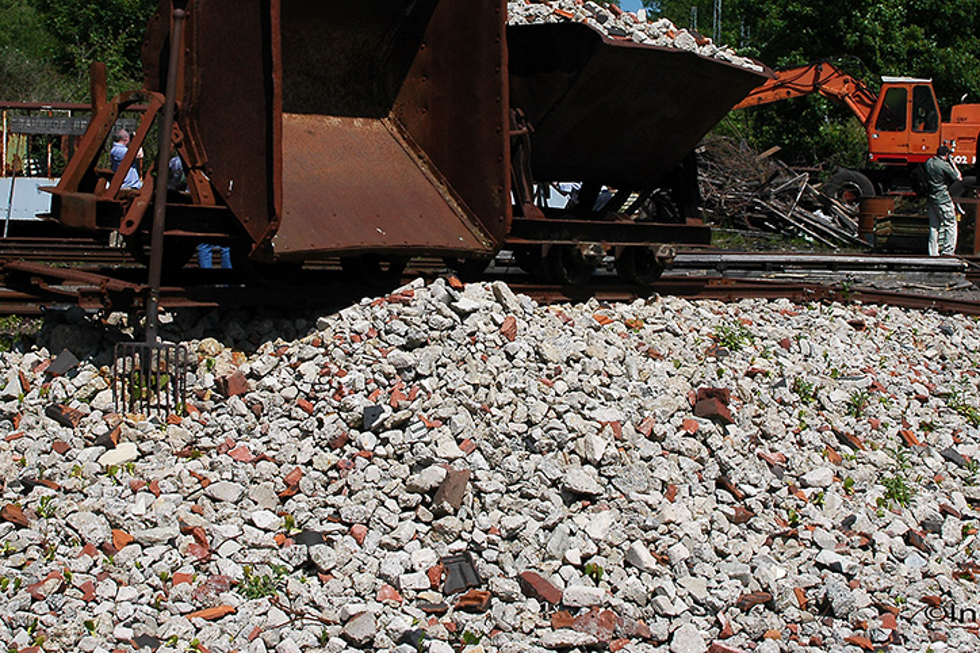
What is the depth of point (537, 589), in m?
3.945
